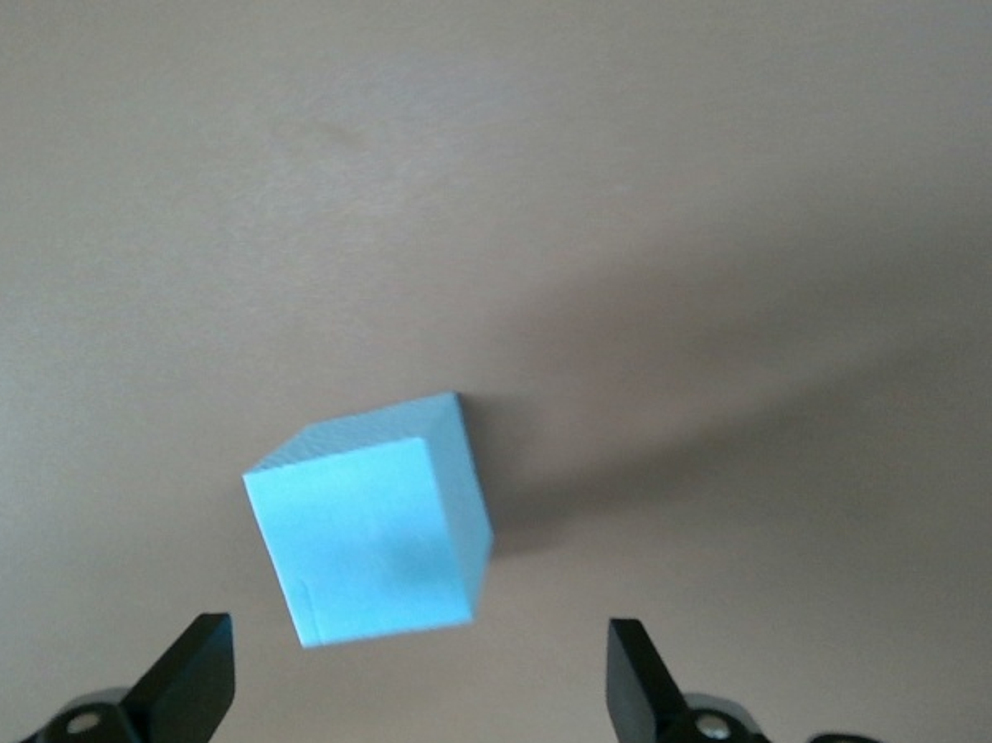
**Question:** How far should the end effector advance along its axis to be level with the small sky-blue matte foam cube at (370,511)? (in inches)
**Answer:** 0.8

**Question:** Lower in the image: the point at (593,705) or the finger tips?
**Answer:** the point at (593,705)

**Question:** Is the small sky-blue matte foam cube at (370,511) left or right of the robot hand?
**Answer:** left

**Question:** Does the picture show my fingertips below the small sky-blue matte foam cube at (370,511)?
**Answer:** yes

